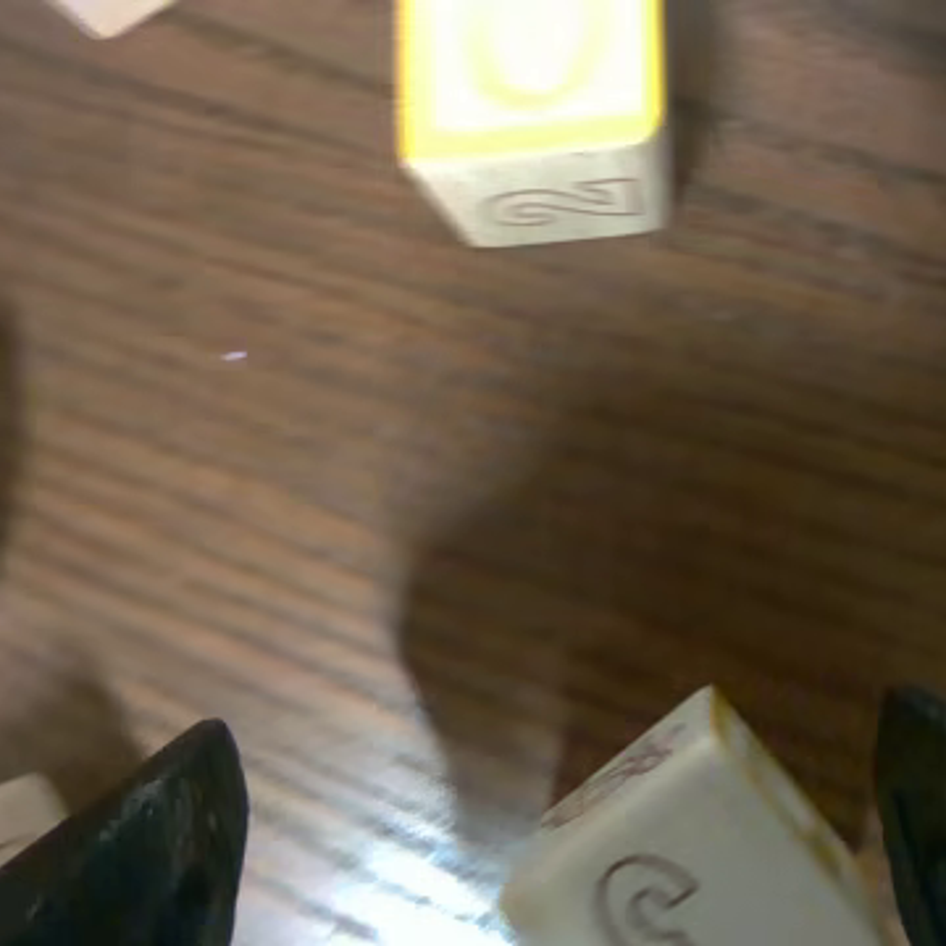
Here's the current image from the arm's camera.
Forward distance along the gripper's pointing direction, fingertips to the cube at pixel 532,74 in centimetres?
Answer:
About 3.5 cm.
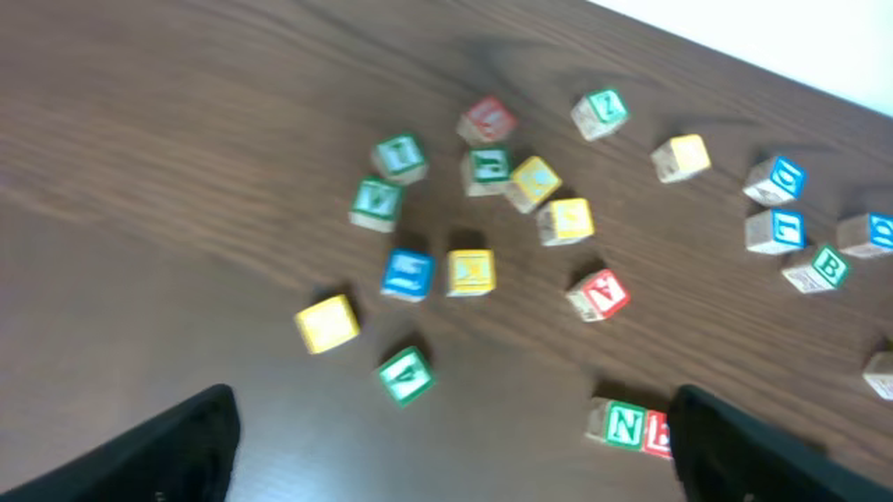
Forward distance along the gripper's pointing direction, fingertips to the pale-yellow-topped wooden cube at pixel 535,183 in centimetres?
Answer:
About 27.3 cm.
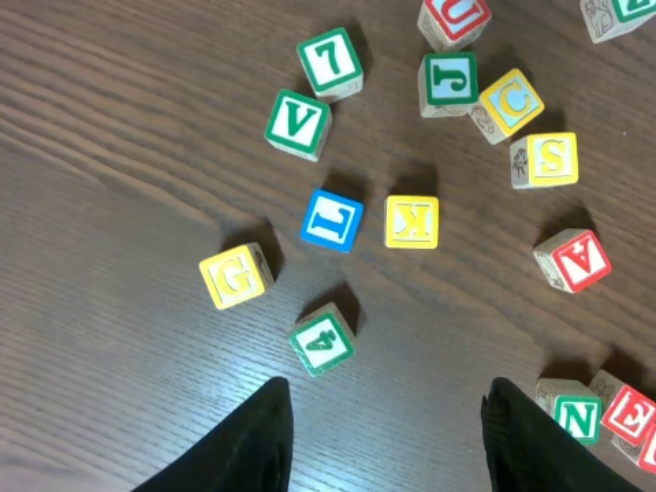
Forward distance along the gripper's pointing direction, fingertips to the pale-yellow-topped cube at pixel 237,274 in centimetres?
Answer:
About 15.0 cm.
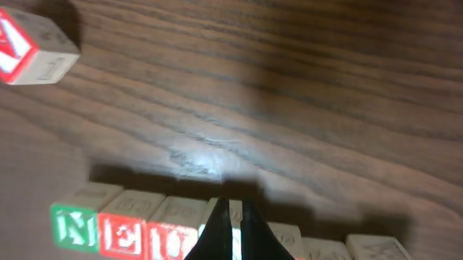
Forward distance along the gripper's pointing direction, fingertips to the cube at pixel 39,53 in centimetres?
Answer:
About 5.3 cm.
